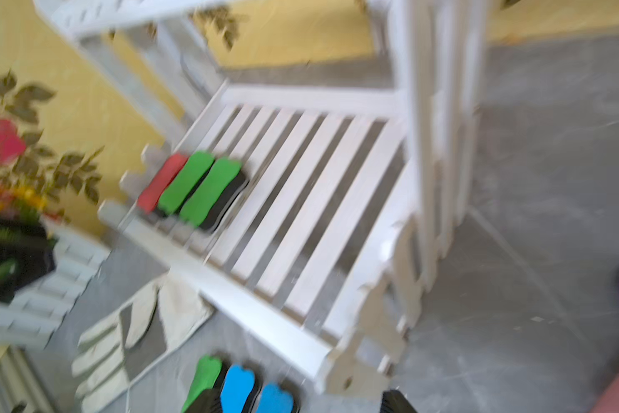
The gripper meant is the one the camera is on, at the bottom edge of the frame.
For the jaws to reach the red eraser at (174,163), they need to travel 5.3 in to the left, 0.9 in up and 9.9 in forward.
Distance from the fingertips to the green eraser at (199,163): 10.0 in.
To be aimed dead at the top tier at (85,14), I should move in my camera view up.
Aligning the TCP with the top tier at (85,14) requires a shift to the left.
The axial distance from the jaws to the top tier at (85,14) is 7.2 in.
